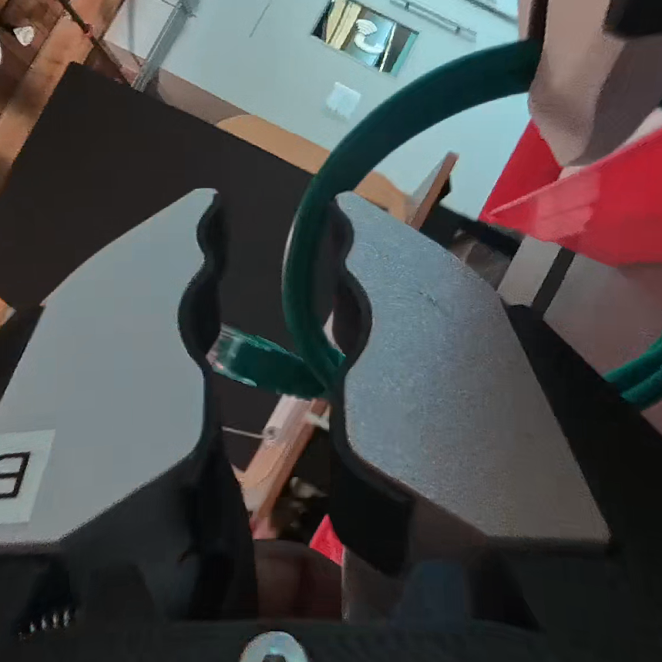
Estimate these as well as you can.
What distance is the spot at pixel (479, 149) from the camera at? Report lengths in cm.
488.6
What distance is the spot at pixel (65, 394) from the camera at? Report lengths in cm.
7.9
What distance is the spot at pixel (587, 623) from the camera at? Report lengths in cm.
6.3
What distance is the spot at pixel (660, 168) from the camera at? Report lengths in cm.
26.5
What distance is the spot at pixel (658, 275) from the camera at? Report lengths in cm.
41.2
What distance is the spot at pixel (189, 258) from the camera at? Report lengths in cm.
10.2
